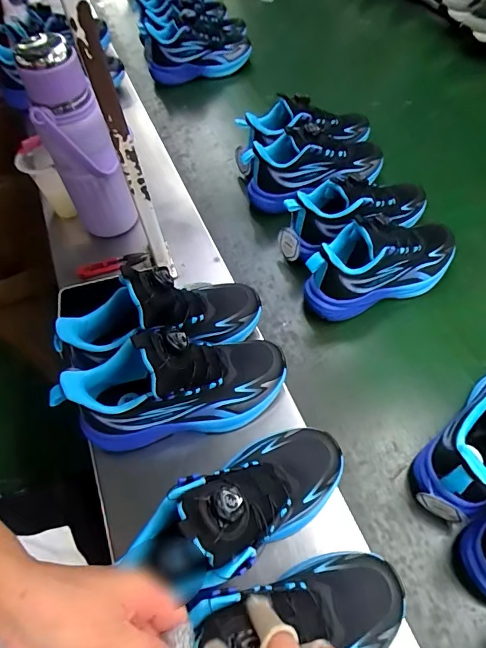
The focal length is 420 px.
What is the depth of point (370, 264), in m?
0.522
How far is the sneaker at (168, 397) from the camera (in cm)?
43.9
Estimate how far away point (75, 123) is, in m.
0.527
